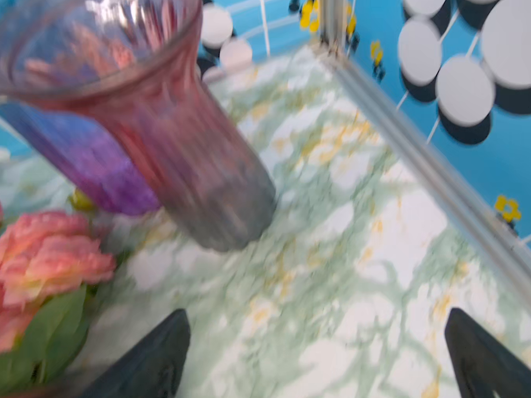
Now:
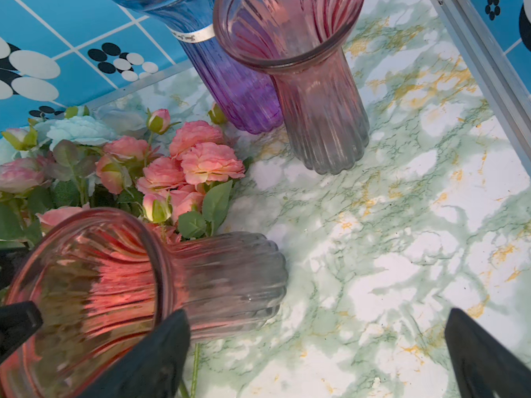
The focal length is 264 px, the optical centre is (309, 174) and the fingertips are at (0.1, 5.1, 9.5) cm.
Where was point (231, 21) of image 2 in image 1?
[20, 58]
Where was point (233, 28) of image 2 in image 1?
[23, 64]
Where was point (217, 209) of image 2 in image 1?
[58, 337]
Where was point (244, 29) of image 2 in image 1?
[41, 64]
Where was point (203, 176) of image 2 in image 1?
[34, 287]
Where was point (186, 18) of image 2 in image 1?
out of view
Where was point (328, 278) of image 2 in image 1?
out of view
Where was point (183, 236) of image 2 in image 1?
out of view
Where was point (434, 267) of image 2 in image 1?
[373, 345]
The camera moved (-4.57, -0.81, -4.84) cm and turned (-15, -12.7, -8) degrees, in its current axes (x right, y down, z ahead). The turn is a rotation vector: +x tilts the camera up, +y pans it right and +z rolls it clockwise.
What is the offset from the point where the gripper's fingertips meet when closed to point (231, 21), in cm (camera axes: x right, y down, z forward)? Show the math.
Match in image 1: (20, 58)
Lens distortion: small
With the camera's turn undone = (20, 58) rotated by (15, 12.7, 8) degrees = (112, -40)
Disparity in x = 112 − 231 = -119 px
Pixels from centre = 112 − 309 = -197 px
Depth = (focal length × move right − pixels from centre × move ahead) ÷ disparity = (264 × (-4.57) − (-197) × (-4.84)) ÷ (-119) = (-1206.48 − 953.48) ÷ (-119) = -2159.96 ÷ (-119) = 18.2 cm
Right of the camera ≈ -5.5 cm
Down from the camera ≈ -9.9 cm
Offset = (right, down, depth) − fingertips = (-5.5, -9.9, 18.2) − (0.1, 5.1, 9.5) = (-5.6, -15.0, 8.7) cm
Between the fingers? no
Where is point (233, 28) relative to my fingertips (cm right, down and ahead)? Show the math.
Match in image 1: (23, 64)
Lens distortion: small
With the camera's turn undone = (23, 64) rotated by (15, 12.7, 8) degrees = (115, -33)
Disparity in x = 115 − 233 = -118 px
Pixels from centre = 115 − 309 = -194 px
Depth = (focal length × move right − pixels from centre × move ahead) ÷ disparity = (264 × (-4.57) − (-194) × (-4.84)) ÷ (-118) = (-1206.48 − 938.96) ÷ (-118) = -2145.44 ÷ (-118) = 18.2 cm
Right of the camera ≈ -5.3 cm
Down from the camera ≈ -9.4 cm
Offset = (right, down, depth) − fingertips = (-5.3, -9.4, 18.2) − (0.1, 5.1, 9.5) = (-5.4, -14.5, 8.7) cm
Between the fingers? no
